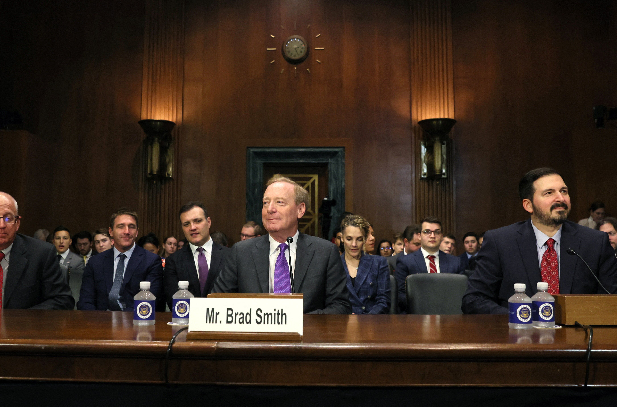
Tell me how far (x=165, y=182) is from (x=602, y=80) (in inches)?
216

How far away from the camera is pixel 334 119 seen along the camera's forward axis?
7763 millimetres

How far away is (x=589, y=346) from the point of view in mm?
1481

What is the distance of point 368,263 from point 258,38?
4720 mm

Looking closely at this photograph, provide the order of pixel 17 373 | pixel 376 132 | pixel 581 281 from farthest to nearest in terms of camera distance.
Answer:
1. pixel 376 132
2. pixel 581 281
3. pixel 17 373

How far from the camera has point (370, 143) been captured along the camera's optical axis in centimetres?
773

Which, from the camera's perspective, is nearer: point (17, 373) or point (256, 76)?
point (17, 373)

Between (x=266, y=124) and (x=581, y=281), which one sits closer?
(x=581, y=281)

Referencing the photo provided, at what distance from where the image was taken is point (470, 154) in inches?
304

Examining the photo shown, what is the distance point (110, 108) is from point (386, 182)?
3.59m

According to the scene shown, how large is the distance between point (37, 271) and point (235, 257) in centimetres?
105

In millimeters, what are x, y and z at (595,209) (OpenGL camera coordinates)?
(2989, -57, -6675)

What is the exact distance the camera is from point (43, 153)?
763cm

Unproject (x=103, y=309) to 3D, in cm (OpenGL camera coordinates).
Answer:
(-133, -69, -401)

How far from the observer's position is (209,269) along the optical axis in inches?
161

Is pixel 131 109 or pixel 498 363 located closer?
pixel 498 363

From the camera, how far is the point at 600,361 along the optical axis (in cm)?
149

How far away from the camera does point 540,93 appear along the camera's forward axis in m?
7.75

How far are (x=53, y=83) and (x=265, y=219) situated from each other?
6170 millimetres

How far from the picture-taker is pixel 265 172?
7.82 metres

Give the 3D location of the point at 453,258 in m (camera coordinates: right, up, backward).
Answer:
(1.14, -0.43, -4.99)

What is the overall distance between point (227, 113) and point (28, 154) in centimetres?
242

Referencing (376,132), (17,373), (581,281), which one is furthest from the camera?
(376,132)
